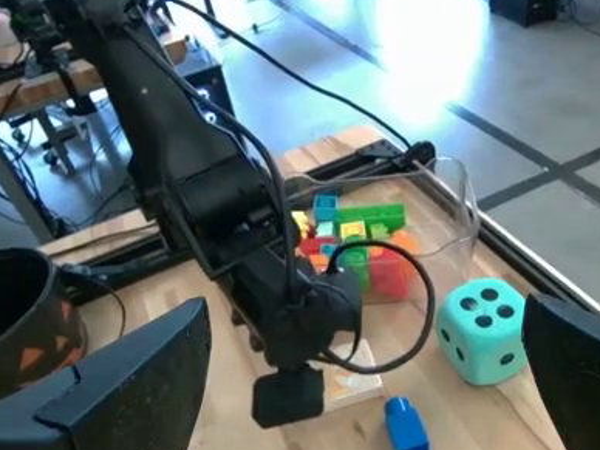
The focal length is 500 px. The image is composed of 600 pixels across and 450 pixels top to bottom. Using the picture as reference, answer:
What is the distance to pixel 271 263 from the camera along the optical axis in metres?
0.370

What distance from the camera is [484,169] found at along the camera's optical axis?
7.388 ft

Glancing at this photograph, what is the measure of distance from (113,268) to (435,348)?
1.563ft

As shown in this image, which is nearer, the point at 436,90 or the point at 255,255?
the point at 255,255

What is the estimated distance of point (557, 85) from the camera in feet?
8.872

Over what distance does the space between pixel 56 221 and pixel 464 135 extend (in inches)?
73.65

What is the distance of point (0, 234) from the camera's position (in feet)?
8.398

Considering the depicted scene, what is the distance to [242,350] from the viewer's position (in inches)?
24.48

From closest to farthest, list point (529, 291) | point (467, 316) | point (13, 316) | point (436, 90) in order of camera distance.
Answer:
point (467, 316) < point (529, 291) < point (13, 316) < point (436, 90)

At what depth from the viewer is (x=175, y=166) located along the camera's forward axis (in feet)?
1.244

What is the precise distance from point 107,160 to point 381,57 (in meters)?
1.881

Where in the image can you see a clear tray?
(435,218)

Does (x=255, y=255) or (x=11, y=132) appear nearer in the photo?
(x=255, y=255)

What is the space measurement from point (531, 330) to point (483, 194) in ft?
7.068

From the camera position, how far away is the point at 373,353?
578 millimetres

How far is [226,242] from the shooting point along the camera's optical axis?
390mm

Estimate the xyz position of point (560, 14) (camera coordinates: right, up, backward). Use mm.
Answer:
(1807, 1458, -3393)

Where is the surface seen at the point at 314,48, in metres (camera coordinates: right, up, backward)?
(0.116, 1.318, -3.801)
